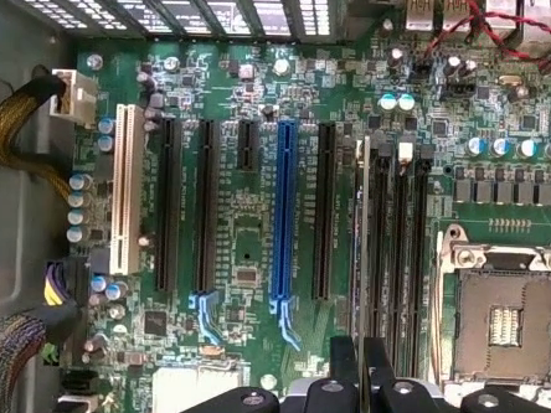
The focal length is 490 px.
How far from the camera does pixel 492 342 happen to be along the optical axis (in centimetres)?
24.1

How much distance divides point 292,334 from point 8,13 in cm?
20.2

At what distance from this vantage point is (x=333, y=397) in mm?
107

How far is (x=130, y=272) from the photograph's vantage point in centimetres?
25.5

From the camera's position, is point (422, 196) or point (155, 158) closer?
point (422, 196)

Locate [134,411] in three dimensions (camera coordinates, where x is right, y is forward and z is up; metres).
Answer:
(-0.075, 0.266, -0.110)

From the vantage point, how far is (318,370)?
0.253 metres

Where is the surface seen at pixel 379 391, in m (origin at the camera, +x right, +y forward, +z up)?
(0.025, 0.115, -0.045)

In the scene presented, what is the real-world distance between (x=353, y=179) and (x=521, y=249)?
0.094 m

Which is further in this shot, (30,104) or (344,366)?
(30,104)

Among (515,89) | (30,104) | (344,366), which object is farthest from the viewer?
(515,89)

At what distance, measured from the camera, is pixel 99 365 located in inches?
10.55

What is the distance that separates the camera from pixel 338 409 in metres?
0.100

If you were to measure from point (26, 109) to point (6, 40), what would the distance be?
4.9 centimetres

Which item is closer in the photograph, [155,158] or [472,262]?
[472,262]

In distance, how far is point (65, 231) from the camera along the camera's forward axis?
275 millimetres

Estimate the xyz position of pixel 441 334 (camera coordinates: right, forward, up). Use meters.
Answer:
(0.085, 0.244, -0.066)

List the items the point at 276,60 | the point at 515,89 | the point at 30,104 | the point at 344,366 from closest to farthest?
the point at 344,366, the point at 30,104, the point at 515,89, the point at 276,60

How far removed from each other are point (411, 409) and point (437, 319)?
156mm

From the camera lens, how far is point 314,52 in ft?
0.843

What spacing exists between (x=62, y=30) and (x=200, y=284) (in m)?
0.149

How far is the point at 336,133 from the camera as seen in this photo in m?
0.253

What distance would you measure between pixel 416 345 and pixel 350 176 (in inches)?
3.68
